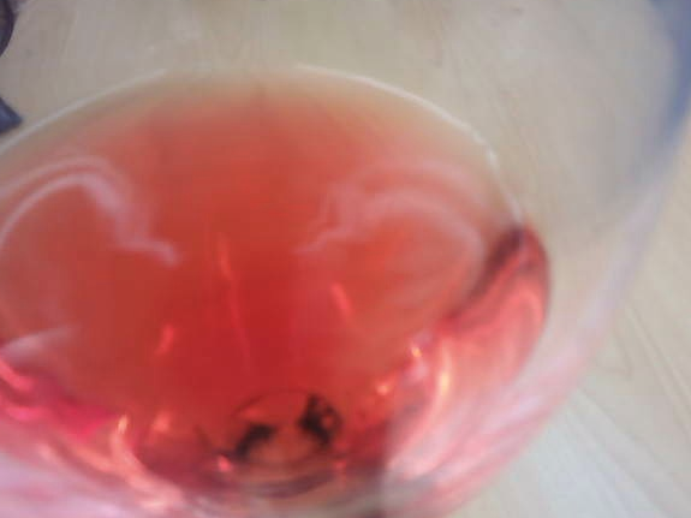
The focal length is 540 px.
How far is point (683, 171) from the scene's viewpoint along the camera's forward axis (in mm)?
456

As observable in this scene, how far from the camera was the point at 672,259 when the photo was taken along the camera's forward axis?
380 mm

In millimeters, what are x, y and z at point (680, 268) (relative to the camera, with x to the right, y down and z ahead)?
(231, 7, 375)

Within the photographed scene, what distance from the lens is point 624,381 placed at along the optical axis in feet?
1.010

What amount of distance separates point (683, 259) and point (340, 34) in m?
0.392

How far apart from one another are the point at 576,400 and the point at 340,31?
0.448 meters

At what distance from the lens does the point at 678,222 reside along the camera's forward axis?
1.340 ft

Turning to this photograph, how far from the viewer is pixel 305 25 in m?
0.585

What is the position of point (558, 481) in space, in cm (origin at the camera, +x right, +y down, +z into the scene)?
(10.4, 10.9, 26.6)

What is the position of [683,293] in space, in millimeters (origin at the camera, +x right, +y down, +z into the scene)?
(222, 23, 358)

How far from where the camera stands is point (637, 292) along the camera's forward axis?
0.356 m

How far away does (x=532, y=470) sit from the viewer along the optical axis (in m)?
0.268

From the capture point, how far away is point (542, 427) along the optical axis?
28.4 centimetres

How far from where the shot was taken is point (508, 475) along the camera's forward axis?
0.874ft
